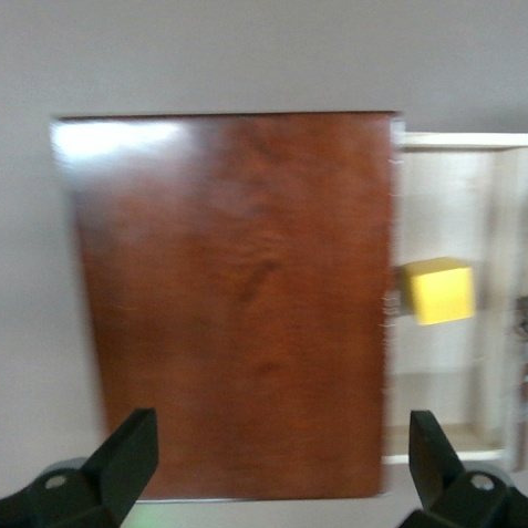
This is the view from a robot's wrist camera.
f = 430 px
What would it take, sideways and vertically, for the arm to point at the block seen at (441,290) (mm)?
132 mm to the right; 23 mm up.
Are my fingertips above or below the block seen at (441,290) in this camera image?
Below.
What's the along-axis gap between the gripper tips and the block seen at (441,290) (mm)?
238 mm.
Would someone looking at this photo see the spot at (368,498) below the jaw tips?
Yes.
